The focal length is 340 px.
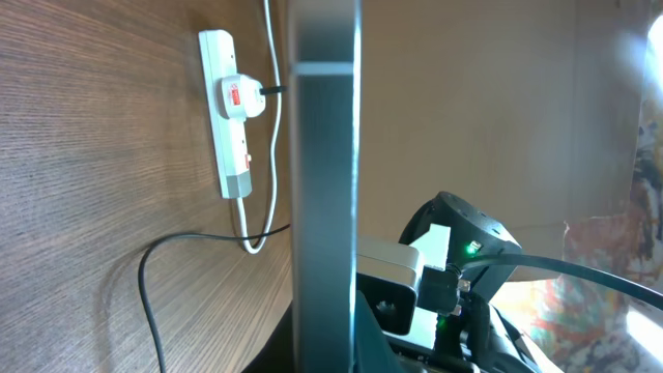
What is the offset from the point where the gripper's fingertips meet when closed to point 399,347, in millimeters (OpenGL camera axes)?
(37, -53, -85)

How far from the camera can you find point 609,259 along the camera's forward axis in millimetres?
2341

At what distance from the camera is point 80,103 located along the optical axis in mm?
224

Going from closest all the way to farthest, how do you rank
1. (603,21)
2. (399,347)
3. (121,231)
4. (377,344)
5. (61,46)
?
(377,344), (399,347), (61,46), (121,231), (603,21)

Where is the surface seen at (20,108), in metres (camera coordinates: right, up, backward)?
(-0.174, 0.044, -0.185)

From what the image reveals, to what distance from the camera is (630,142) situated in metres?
0.78

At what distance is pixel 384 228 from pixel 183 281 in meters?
0.59

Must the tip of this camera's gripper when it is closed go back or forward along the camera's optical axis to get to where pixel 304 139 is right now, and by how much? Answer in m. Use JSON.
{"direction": "back", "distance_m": 0.044}

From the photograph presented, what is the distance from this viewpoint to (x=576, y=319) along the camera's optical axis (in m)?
2.37

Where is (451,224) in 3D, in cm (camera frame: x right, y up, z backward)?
(8.2, -2.5, -23.1)

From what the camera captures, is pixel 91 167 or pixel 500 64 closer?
pixel 91 167

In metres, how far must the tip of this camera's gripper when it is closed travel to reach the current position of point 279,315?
0.58

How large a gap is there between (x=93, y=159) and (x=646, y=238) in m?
3.15

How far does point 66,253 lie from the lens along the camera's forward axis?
0.679ft

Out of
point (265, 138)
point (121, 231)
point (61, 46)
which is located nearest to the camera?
point (61, 46)

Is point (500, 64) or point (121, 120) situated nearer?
point (121, 120)

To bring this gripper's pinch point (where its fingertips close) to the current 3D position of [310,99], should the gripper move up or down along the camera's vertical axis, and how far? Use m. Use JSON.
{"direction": "up", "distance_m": 0.047}

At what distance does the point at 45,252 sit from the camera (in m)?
0.19

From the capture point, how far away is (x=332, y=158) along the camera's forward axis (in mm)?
51

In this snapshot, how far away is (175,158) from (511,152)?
0.74 meters

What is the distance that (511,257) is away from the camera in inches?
8.59

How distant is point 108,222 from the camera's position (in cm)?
24.1

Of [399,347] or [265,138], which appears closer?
[399,347]

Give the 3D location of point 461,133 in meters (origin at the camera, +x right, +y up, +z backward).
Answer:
(0.304, 0.128, -0.788)

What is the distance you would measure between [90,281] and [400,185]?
0.69m

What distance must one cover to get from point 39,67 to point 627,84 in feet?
3.33

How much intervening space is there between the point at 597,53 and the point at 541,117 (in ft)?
0.57
